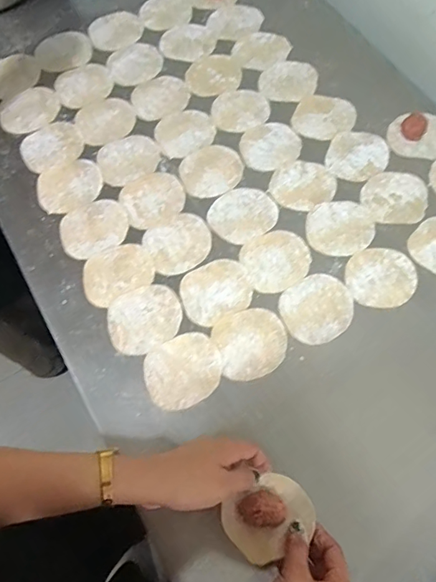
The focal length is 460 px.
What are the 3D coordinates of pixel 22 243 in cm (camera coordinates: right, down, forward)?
(-24.1, -5.8, 57.0)

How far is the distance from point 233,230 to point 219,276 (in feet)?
0.214

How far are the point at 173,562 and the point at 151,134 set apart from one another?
1.693 ft

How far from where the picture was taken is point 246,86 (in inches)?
26.38

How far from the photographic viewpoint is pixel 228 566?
432 mm

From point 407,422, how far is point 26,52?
0.716 m

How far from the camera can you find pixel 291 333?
1.717 ft

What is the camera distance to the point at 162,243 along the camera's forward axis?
57.2 cm

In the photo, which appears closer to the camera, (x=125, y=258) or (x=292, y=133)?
(x=125, y=258)

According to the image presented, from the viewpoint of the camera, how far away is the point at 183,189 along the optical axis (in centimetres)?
60.3

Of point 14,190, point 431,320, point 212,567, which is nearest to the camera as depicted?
point 212,567

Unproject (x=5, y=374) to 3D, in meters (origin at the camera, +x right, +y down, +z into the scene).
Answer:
(-0.586, 0.232, 1.281)

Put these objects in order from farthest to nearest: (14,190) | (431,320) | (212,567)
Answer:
(14,190) → (431,320) → (212,567)

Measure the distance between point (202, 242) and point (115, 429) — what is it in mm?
238

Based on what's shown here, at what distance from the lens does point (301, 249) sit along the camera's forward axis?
56.4 cm

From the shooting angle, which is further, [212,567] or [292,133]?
[292,133]

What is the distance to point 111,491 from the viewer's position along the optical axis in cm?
35.5

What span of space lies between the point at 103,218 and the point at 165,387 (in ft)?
0.762

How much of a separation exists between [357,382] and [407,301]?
0.115 m

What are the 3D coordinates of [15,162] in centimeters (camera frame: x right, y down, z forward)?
(-27.0, -17.2, 61.8)

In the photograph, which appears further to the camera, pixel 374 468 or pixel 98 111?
pixel 98 111

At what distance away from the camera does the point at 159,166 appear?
61.6 cm

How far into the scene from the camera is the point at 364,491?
46.4 cm
